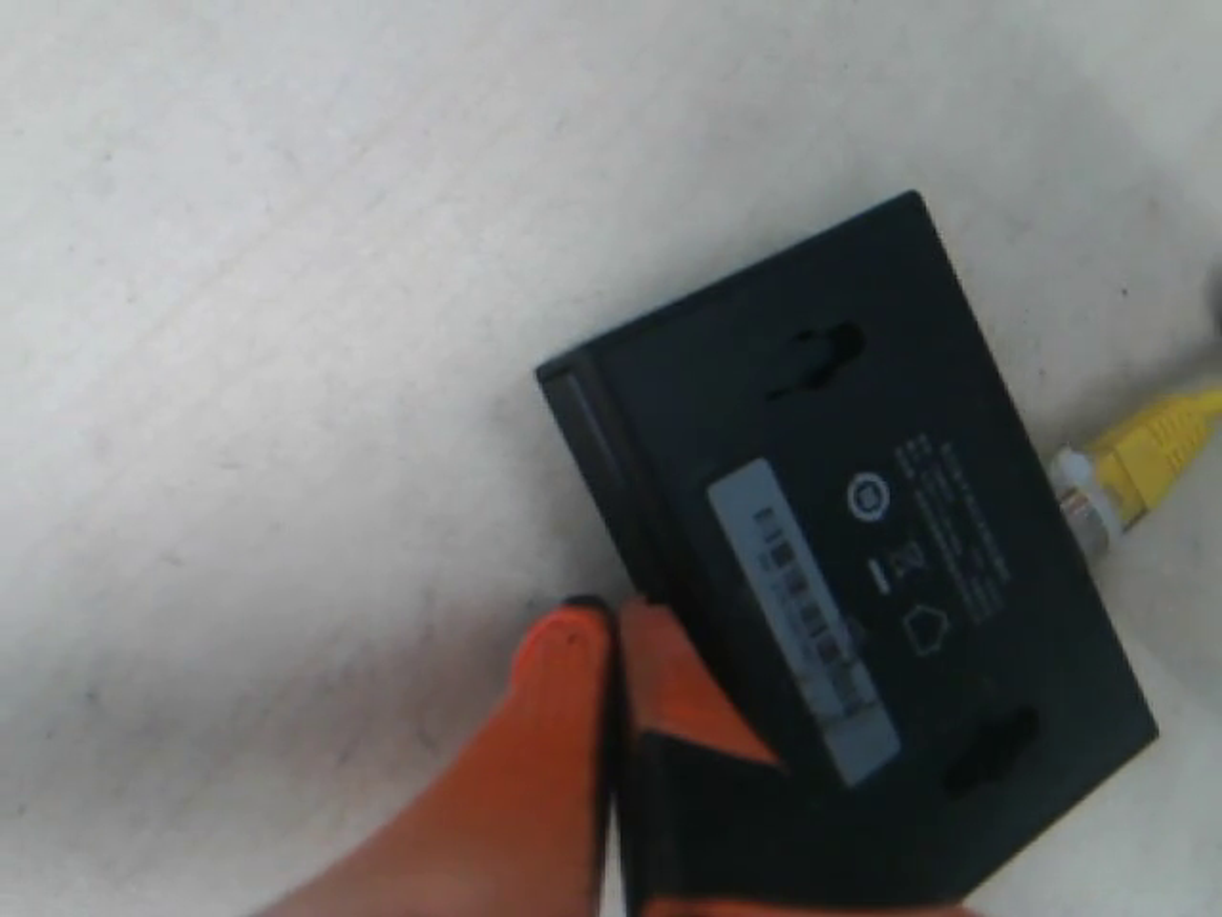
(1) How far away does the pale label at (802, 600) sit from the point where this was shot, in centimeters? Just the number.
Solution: 10.8
